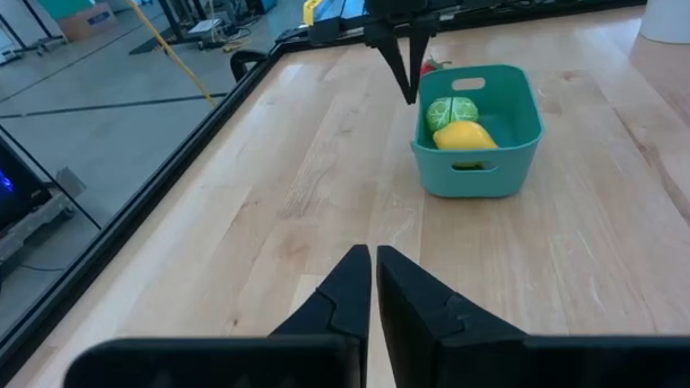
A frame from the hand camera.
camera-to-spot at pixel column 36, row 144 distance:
311.4 cm
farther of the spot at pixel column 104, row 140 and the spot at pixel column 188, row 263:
the spot at pixel column 104, row 140
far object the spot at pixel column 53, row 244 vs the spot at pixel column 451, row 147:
the spot at pixel column 53, row 244
